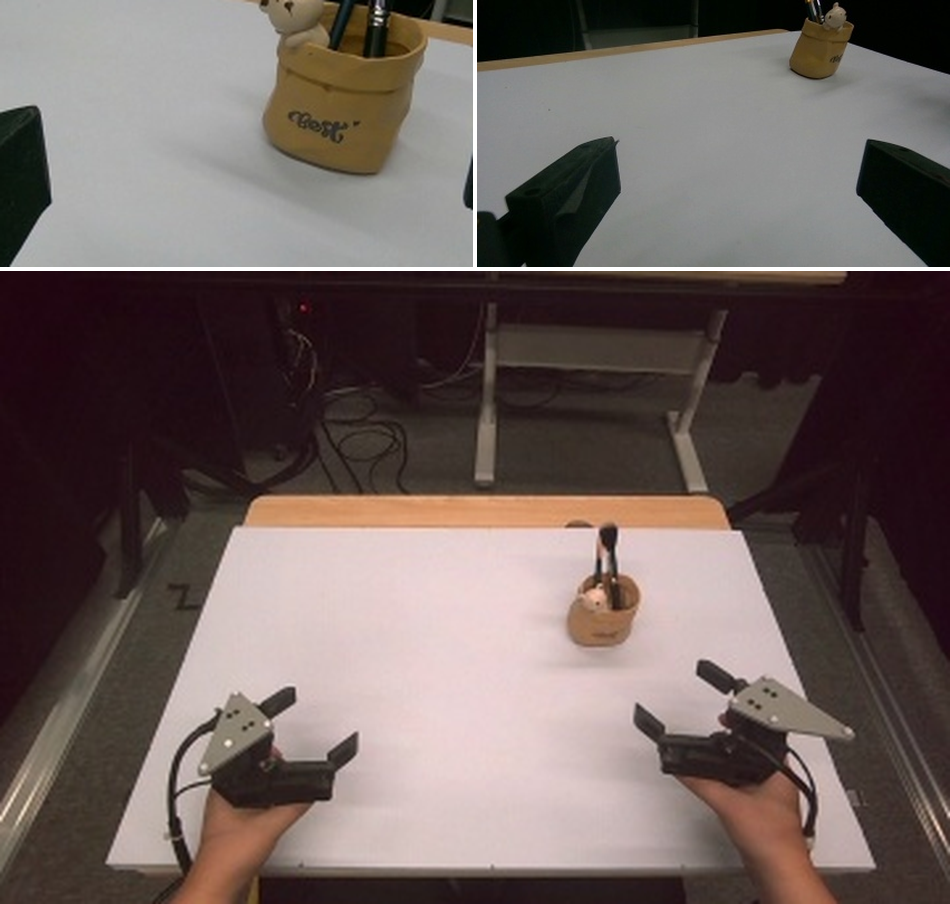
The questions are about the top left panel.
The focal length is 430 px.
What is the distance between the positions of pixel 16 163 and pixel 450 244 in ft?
0.68

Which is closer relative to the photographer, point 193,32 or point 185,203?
point 185,203

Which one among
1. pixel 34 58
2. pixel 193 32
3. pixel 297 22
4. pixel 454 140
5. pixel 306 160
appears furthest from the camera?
pixel 193 32

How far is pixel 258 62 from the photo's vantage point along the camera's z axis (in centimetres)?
36.8

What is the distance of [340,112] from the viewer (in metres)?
0.23

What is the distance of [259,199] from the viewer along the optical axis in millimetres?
239

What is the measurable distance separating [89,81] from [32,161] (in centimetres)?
27.9

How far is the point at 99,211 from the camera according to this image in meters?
0.23

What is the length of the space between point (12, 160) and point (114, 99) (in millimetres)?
257

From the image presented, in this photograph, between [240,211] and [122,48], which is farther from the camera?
[122,48]

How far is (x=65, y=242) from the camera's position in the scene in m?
0.21

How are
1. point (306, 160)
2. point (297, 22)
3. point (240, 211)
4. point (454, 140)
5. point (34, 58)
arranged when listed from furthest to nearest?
point (34, 58)
point (454, 140)
point (306, 160)
point (240, 211)
point (297, 22)

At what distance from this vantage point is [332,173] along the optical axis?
0.836 ft

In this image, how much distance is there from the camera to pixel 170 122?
297 millimetres

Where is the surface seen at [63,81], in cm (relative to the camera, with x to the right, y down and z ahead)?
(-14.2, -4.3, 34.2)

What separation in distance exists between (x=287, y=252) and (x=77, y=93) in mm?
209

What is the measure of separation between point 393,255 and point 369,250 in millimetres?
11

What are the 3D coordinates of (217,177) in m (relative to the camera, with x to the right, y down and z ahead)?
(-0.012, 0.026, 0.252)

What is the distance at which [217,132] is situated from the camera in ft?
0.94

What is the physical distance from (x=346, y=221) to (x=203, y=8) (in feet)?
1.04

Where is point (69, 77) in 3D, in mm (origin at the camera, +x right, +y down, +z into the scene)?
(-140, -47, 348)

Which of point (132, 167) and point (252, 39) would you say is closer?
point (132, 167)

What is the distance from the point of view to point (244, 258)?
208 millimetres
